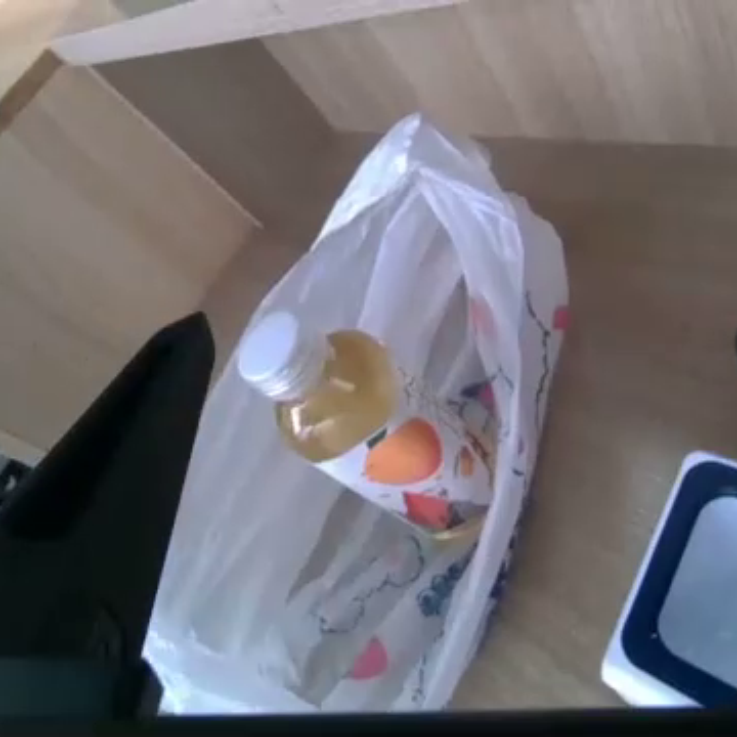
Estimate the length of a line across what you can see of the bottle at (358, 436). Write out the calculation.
Actual size ≈ 6.2 cm
Edges: (327, 471), (412, 377)
Size in the image = sqrt((412 - 327)^2 + (471 - 377)^2) = 127 px
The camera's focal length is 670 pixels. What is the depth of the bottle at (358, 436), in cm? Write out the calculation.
Distance = focal length * actual size / size in the image = 670 * 6.2 / 127 = 32.7 cm
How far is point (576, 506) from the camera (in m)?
0.368
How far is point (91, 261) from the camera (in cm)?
64.2
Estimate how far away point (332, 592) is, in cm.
41.4
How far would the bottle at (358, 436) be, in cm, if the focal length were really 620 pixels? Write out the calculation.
Distance = focal length * actual size / size in the image = 620 * 6.2 / 127 = 30.3 cm
